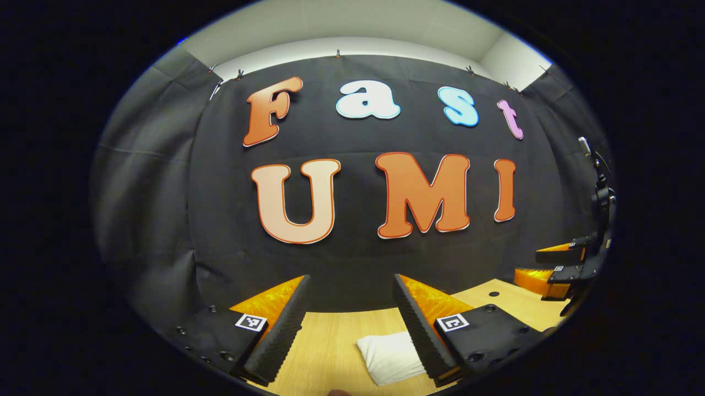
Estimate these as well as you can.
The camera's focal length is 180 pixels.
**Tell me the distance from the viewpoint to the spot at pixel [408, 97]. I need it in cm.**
Close to 53.0 centimeters.

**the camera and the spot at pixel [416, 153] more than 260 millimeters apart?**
yes

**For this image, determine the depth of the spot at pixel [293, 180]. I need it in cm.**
It's roughly 53.8 centimeters from the lens.

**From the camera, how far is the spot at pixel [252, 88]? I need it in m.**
I'd say 0.552 meters.

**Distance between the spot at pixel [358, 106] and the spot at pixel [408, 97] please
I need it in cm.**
Looks like 20.5 centimeters.

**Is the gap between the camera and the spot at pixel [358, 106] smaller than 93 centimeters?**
yes

